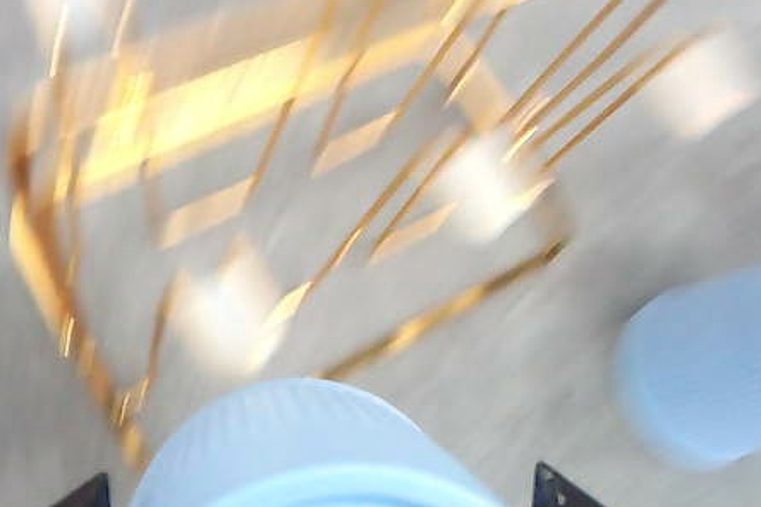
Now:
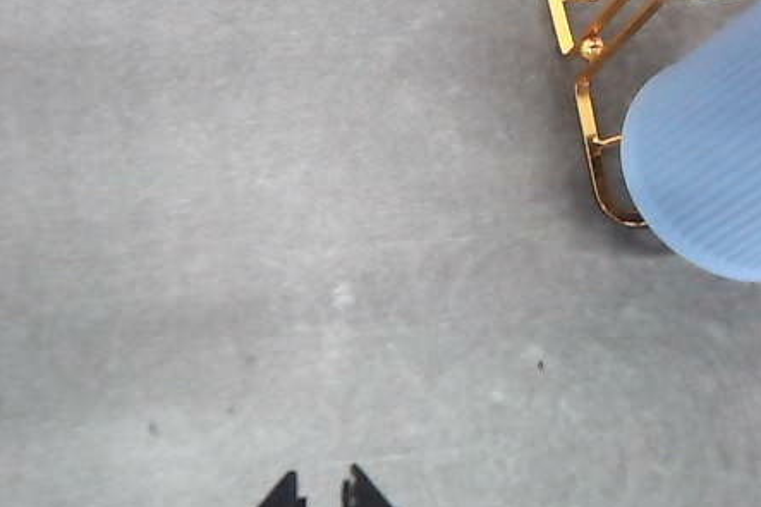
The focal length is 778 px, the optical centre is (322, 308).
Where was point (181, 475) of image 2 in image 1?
out of view
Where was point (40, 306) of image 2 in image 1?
out of view
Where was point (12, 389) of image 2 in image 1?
out of view
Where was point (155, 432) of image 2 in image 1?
out of view
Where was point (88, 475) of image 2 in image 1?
out of view
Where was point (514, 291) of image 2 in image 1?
out of view
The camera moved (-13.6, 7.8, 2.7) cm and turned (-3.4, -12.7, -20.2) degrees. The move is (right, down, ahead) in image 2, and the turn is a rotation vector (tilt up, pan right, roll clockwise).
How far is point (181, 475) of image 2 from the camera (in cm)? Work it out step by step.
Same point in image 1: out of view, so can't triangulate
Depth by eye ≈ 28.3 cm
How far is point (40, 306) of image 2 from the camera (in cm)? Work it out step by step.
Same point in image 1: out of view, so can't triangulate
Depth by eye ≈ 29.0 cm
